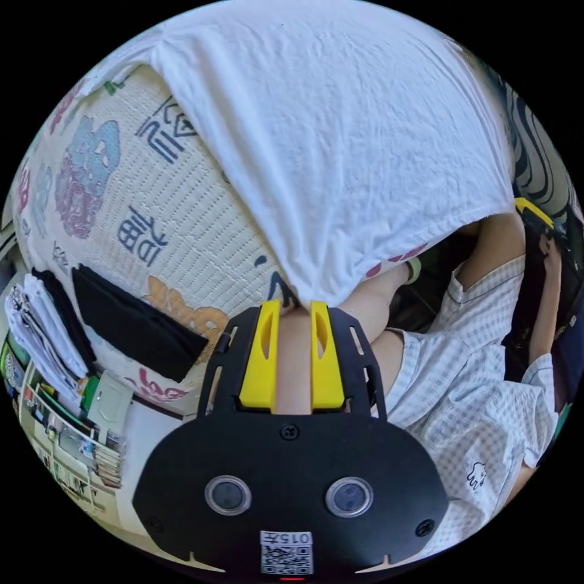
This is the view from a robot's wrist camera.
Question: The spot at pixel [278, 251]: less than 0.4 m from camera? (yes/no)
Answer: Yes.

Question: Which one is deeper in the image, the spot at pixel [196, 330] or the spot at pixel [149, 325]?
Answer: spot at pixel [196, 330]

Question: Depth-wise, the spot at pixel [227, 154] or the spot at pixel [397, 212]: which comes first?
Answer: spot at pixel [227, 154]

